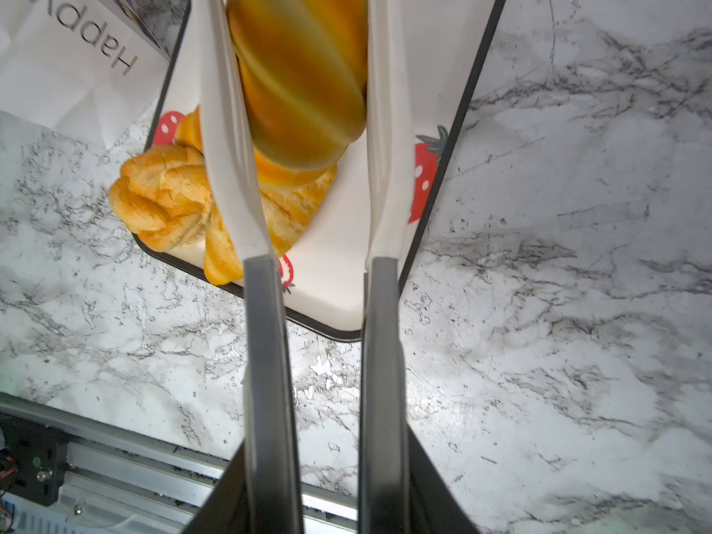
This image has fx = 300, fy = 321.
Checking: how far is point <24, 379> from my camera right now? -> Approx. 31.2 cm.
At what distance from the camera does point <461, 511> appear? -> Approx. 6.5 cm.
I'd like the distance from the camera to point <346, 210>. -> Approx. 25.9 cm.
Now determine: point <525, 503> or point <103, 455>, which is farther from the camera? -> Point <103, 455>.
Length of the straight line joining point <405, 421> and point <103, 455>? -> Approx. 39.1 cm.
